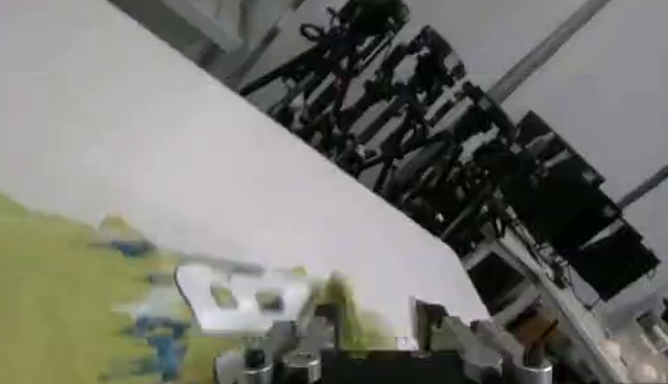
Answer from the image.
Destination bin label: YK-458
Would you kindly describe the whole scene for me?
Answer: The camera is tilted, looking across a white surface with a yellow-green, blue and white patterned material at the lower left. Metal and black gripper parts are visible along the bottom edge. Behind the surface, a cluster of black equipment stands in front of a pale grey wall.
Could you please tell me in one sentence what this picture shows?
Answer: It shows a tilted view over a white tabletop with a yellow-green and blue patterned material on it, a gripper at the bottom edge, and a lot of black equipment in the background.
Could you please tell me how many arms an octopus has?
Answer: Eight arms.
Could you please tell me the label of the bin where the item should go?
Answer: The item should go in the bin labelled YK-458.
Tell me whether pixel column 282, row 8 is closer to the camera than pixel column 413, row 241. Return a boolean.
Answer: False
Which object has the greater depth, pixel column 635, row 157 or the point @ column 24, row 314?
Answer: Pixel column 635, row 157
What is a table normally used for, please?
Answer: A table is normally used to hold things on a flat, raised surface.
Which is farther out, pixel column 286, row 171 or pixel column 602, row 259?
Answer: Pixel column 602, row 259
